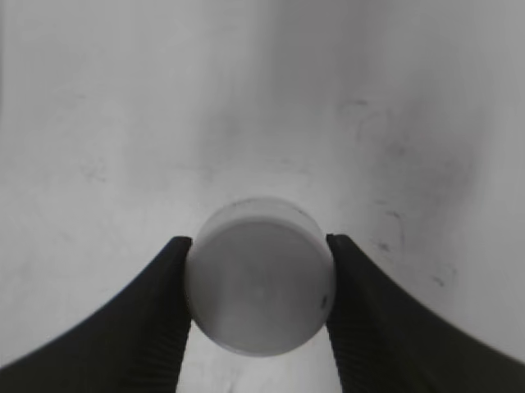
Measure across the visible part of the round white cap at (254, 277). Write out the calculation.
Real size: about 3.9 cm
Opposite edges: (184, 277), (335, 277)
Size in the image = 335 - 184 = 151 px
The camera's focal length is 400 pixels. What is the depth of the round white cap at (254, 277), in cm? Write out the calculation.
Depth = focal length * real size / size in the image = 400 * 3.9 / 151 = 10.3 cm
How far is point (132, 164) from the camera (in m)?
0.176
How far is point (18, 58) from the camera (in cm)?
16.9
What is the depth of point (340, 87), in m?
0.167
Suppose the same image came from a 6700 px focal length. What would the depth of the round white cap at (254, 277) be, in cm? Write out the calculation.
Depth = focal length * real size / size in the image = 6700 * 3.9 / 151 = 173.0 cm
